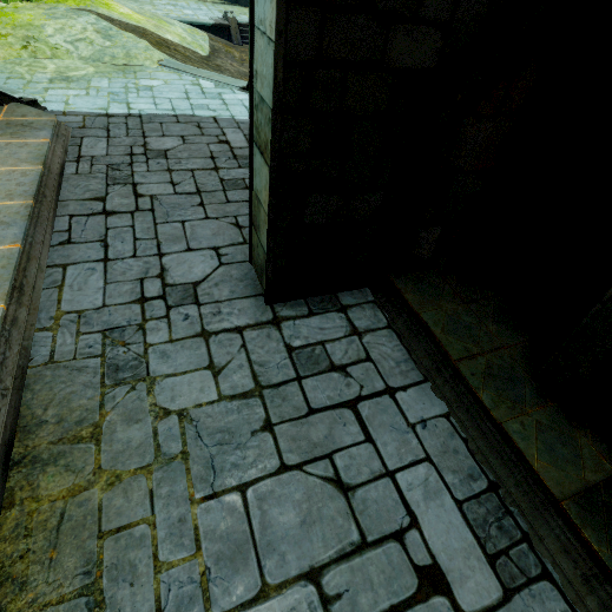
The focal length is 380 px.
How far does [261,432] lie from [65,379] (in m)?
2.12

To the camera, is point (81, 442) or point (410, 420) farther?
point (410, 420)

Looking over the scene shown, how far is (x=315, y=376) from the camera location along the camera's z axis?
14.4 ft

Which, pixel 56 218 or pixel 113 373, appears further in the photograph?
pixel 56 218

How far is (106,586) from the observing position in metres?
2.95

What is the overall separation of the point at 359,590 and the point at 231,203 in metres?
5.85

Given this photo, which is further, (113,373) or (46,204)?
(46,204)

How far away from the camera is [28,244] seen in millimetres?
5255

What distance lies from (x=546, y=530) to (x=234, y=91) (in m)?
12.6

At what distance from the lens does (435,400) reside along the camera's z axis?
432 cm

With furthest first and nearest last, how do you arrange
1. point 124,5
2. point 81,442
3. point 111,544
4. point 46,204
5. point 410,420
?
point 124,5, point 46,204, point 410,420, point 81,442, point 111,544

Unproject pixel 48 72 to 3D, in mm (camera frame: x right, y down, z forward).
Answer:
(-7213, -6599, 10722)

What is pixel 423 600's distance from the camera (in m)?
3.03

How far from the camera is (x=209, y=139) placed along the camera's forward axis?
8.68 metres

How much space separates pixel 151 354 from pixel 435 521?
11.0 ft

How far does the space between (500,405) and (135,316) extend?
4.36 metres

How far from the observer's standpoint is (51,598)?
2.88m

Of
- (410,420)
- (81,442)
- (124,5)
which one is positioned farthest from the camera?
(124,5)

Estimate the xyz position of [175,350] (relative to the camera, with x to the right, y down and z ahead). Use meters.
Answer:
(-1.49, 0.51, 4.47)

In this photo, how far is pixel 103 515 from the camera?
327 cm

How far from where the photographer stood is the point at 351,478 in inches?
143

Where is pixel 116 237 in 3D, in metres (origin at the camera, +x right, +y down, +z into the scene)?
(-2.85, -1.05, 5.82)

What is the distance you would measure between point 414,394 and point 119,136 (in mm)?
8188
